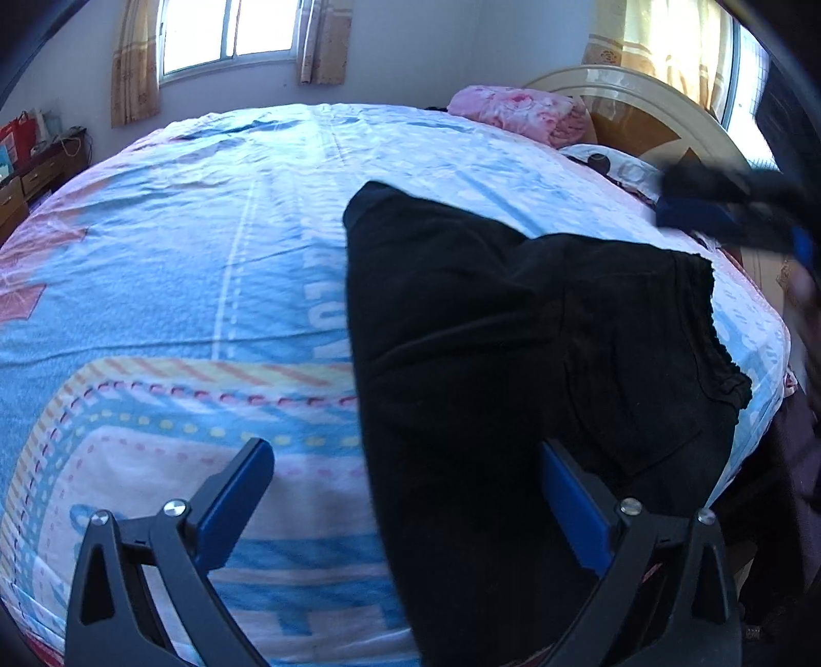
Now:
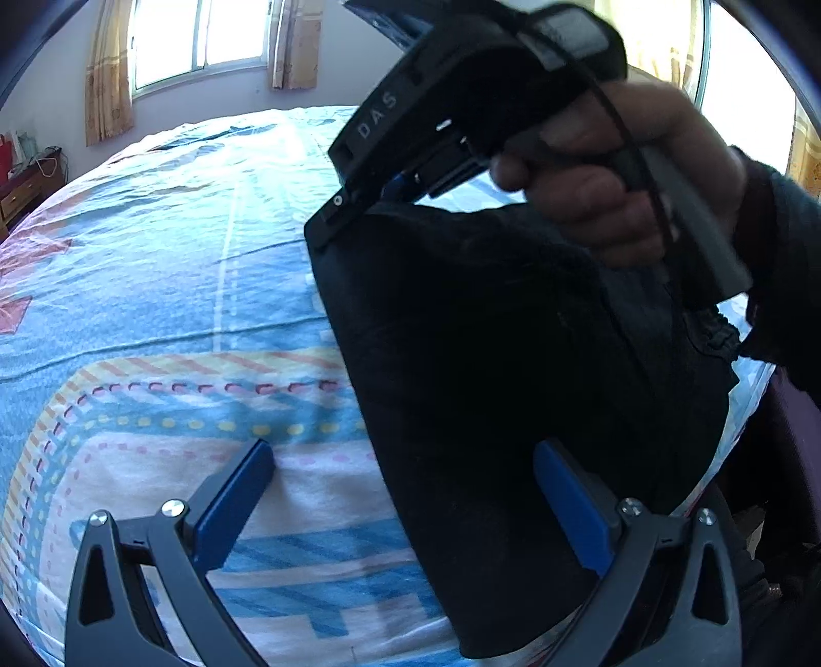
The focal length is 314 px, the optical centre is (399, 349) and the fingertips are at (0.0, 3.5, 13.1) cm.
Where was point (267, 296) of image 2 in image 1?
[267, 307]
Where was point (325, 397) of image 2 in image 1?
[312, 413]
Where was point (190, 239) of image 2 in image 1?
[199, 240]
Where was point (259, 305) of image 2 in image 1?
[259, 315]
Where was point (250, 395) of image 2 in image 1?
[242, 405]
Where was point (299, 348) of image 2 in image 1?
[293, 362]
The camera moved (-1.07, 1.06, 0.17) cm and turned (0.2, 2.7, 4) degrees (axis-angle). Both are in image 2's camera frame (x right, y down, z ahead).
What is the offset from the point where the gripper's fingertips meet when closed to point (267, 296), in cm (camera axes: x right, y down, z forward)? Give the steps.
Same point in image 1: (267, 307)
Lens distortion: small
With the camera's turn undone = (267, 307) rotated by (-0.2, -2.7, -4) degrees = (247, 317)
Disparity in y = 317 − 296 = 21 px
Pixels from centre = 317 − 349 = -32 px
Depth = (focal length × move down − pixels from centre × move ahead) ÷ disparity = (314 × 1.06 − (-32) × 0.17) ÷ 21 = (332.84 − (-5.44)) ÷ 21 = 338.28 ÷ 21 = 16.1 cm
Right of the camera ≈ -7.3 cm
Down from the camera ≈ -2.9 cm
From the fingertips = (right, down, depth) − fingertips = (-7.3, -2.9, 16.1) − (0.0, 3.5, 13.1) = (-7.3, -6.4, 3.0) cm
Between the fingers? no
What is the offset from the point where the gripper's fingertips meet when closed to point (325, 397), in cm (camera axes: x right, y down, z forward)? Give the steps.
Same point in image 1: (312, 413)
Lens distortion: small
With the camera's turn undone = (312, 413) rotated by (-0.2, -2.7, -4) degrees = (301, 422)
Disparity in y = 422 − 397 = 25 px
Pixels from centre = 422 − 349 = 73 px
Depth = (focal length × move down − pixels from centre × move ahead) ÷ disparity = (314 × 1.06 − 73 × 0.17) ÷ 25 = (332.84 − 12.41) ÷ 25 = 320.43 ÷ 25 = 12.8 cm
Right of the camera = (x − centre x) × depth ÷ focal length = (325 − 399) × 12.8 ÷ 314 = -3.0 cm
Down from the camera = (y − centre y) × depth ÷ focal length = (397 − 349) × 12.8 ÷ 314 = 2.0 cm
From the fingertips = (right, down, depth) − fingertips = (-3.0, 2.0, 12.8) − (0.0, 3.5, 13.1) = (-3.0, -1.5, -0.3) cm
Between the fingers? maybe
